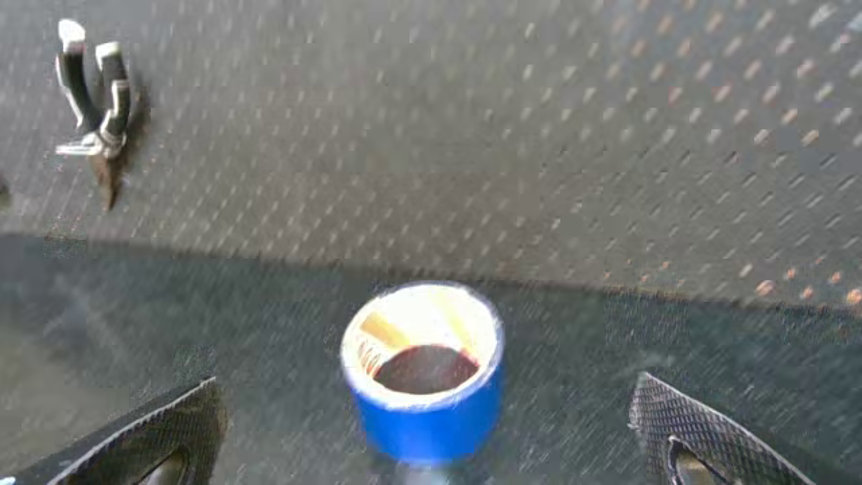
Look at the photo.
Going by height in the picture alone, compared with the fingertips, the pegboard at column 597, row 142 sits higher.
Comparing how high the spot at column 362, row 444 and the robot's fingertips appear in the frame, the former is lower.
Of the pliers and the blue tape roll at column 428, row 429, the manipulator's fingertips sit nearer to the blue tape roll.
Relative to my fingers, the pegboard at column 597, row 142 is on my right.
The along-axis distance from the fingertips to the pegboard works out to 224 millimetres.
